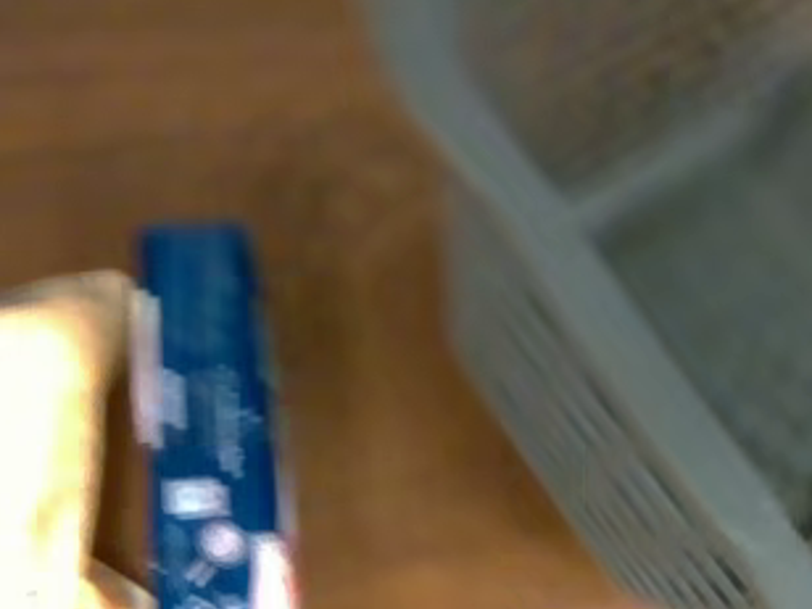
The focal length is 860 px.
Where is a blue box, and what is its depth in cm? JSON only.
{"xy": [199, 365], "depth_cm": 39.4}
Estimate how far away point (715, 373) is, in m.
0.486
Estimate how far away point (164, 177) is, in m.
0.496
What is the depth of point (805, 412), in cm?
48.8
